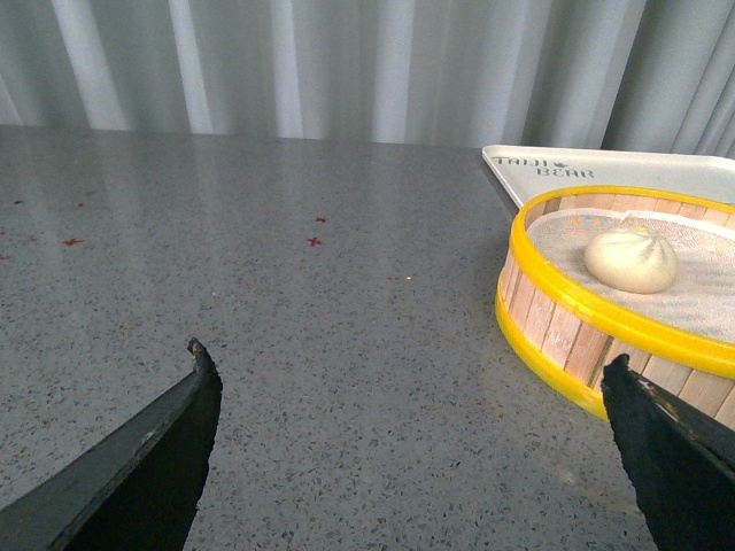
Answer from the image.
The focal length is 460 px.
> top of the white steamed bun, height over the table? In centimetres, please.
6.0 cm
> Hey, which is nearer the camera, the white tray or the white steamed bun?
The white steamed bun
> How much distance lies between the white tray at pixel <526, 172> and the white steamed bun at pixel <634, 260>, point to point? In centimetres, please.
33.2 cm
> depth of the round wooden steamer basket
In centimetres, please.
24.9 cm
